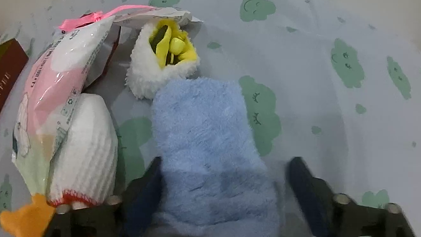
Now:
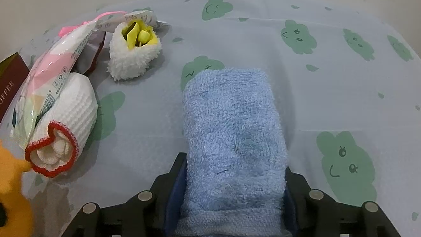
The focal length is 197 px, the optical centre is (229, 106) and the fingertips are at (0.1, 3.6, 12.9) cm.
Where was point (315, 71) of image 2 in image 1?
[364, 114]
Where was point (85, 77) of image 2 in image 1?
[99, 99]
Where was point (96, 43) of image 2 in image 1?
[110, 42]
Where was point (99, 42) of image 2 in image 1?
[113, 39]
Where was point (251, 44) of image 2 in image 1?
[303, 68]
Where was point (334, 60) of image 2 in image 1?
[380, 99]
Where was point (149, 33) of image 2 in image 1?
[184, 41]
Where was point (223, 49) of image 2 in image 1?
[271, 71]
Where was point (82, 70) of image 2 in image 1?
[92, 78]
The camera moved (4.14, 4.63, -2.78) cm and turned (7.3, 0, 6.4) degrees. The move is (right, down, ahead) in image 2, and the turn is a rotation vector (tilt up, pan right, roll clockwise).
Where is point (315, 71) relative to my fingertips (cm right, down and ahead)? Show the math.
Match in image 1: (364, 114)
Lens distortion: noticeable, but triangulation still works here
Without the rotation = (364, 114) rotated by (-7.3, 0, -6.4) degrees = (367, 124)
Disparity in y = 124 - 71 = 53 px
Pixels from centre = 124 - 106 = 18 px
Depth = (focal length * move down - pixels from centre * move ahead) / disparity = (197 * 4.63 - 18 * (-2.78)) / 53 = (912.11 - (-50.04)) / 53 = 962.15 / 53 = 18.2 cm
Right of the camera ~ 8.7 cm
Down from the camera ~ -3.5 cm
Offset = (right, down, depth) - fingertips = (8.7, -3.5, 18.2) - (0.1, 3.6, 12.9) = (8.6, -7.1, 5.3) cm
Between the fingers? no
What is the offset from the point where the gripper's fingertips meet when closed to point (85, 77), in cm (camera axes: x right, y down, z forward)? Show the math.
Match in image 1: (99, 99)
Lens distortion: too large to triangulate
Estimated depth ~ 14.5 cm
Right of the camera ~ -13.3 cm
Down from the camera ~ -2.7 cm
Offset = (right, down, depth) - fingertips = (-13.3, -2.7, 14.5) - (0.1, 3.6, 12.9) = (-13.4, -6.3, 1.6) cm
Between the fingers? no
